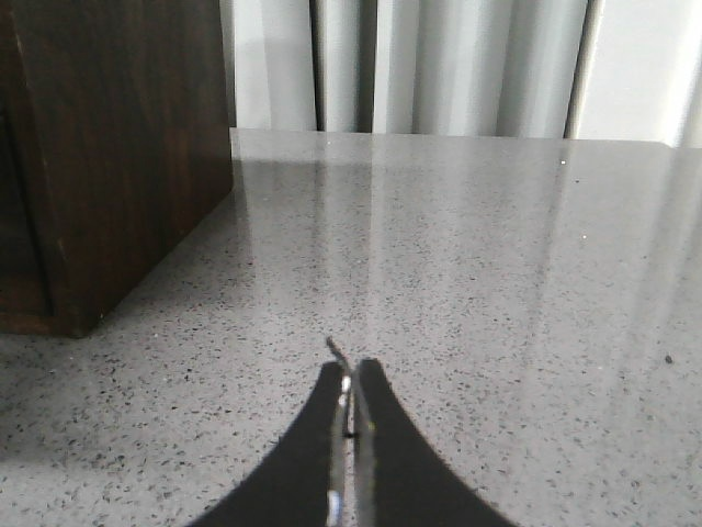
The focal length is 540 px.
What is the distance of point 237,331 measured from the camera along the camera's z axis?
11.35 inches

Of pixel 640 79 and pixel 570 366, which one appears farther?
pixel 640 79

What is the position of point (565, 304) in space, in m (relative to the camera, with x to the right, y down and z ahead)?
(0.124, 0.031, 0.317)

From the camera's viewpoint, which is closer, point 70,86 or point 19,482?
point 19,482

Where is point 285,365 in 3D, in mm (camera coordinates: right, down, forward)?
(-34, 55, 262)

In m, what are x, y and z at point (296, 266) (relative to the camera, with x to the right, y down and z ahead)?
(-0.039, 0.009, 0.359)

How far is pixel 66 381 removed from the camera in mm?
249

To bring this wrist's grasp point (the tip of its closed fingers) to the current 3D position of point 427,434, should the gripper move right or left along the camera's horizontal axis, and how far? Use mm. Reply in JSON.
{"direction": "right", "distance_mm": 29}

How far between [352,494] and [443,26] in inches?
26.53

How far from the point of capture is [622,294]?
0.33 metres

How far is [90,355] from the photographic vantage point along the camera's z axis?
266 millimetres

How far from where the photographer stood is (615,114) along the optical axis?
690 mm

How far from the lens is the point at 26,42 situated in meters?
0.22

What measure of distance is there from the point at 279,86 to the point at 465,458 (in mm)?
600

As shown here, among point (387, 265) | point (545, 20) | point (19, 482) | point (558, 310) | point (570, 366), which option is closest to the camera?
point (19, 482)

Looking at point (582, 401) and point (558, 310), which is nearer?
point (582, 401)

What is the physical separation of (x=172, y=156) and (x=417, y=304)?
0.19 metres

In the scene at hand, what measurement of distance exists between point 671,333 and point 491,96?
1.592ft

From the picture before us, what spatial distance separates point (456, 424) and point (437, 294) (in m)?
0.11

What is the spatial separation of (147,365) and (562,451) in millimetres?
189

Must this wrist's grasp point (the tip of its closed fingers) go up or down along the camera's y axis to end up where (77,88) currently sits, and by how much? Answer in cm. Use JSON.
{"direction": "up", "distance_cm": 10.8}

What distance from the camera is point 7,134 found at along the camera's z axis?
228mm

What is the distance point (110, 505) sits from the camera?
189 millimetres

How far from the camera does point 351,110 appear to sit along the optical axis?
729mm

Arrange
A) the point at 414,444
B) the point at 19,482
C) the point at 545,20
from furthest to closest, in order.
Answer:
the point at 545,20
the point at 19,482
the point at 414,444

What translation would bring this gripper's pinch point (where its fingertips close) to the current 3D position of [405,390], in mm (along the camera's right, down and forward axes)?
(22, 32, 130)

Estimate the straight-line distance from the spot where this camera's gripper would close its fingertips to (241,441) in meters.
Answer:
0.12
